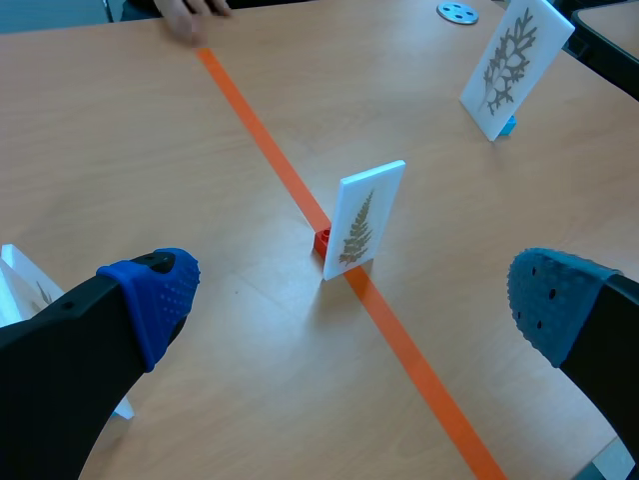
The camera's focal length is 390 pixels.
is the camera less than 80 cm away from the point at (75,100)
yep

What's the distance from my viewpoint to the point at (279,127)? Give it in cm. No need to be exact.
44

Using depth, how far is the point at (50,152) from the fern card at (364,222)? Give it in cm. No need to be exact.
31

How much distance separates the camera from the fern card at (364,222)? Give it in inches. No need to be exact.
12

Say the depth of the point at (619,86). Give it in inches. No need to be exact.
27

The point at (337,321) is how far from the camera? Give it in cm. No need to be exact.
32

